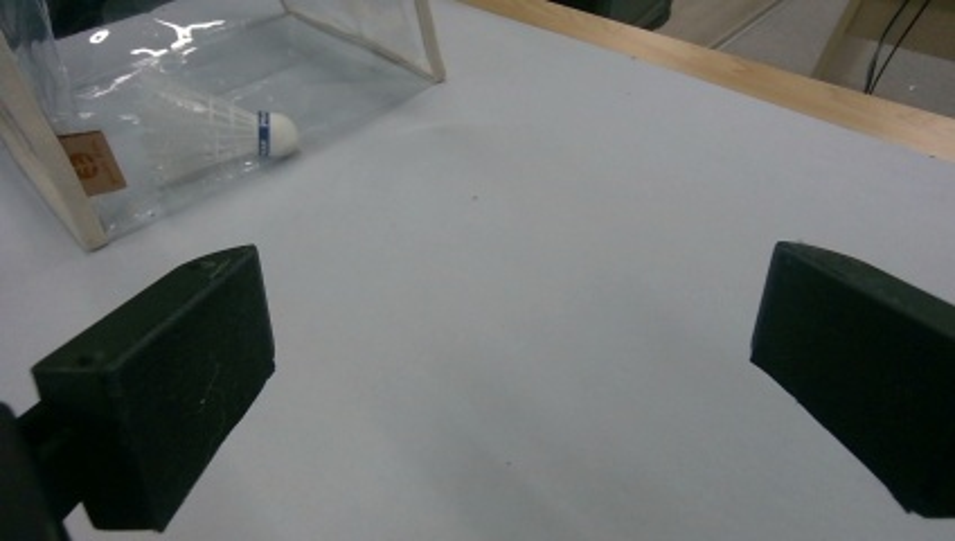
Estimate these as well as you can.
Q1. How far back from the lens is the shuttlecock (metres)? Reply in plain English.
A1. The distance between the camera and the shuttlecock comes out to 0.278 meters.

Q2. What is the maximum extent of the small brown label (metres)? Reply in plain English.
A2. Along its longest axis, the small brown label measures 0.029 meters.

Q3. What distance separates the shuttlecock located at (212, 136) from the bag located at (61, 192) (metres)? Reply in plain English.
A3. The shuttlecock and the bag are 0.077 meters apart.

